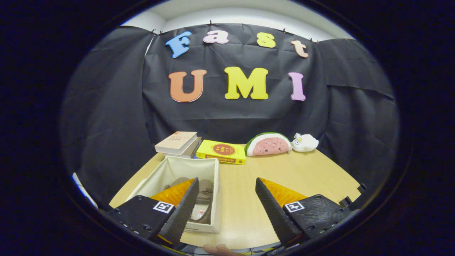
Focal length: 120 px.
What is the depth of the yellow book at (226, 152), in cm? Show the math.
Actual size: about 26.0 cm
Edges: (198, 148), (245, 155)
Apparent size = sqrt((245 - 198)^2 + (155 - 148)^2) = 48 px
Depth = focal length * actual size / apparent size = 120 * 26.0 / 48 = 65.0 cm
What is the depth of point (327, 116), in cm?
89.7
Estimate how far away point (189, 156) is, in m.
0.53
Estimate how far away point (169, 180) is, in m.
0.32
